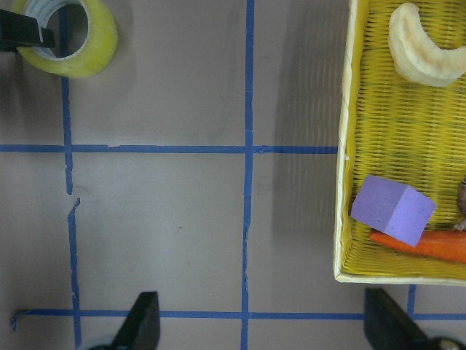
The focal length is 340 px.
How much do the fingers need to go left or right to get in line with the roll seen at (95, 55) (mm)?
179 to the left
How much do the fingers need to go left or right to get in line with the yellow woven basket seen at (403, 127) (mm)?
206 to the right
What's the along-axis gap between the gripper tips and the roll seen at (95, 55) (mm)? Number only.
255
Teleop check: in the wrist view, should I jog up or down to line up with the yellow woven basket seen at (403, 127), and how far (mm)?
91 up
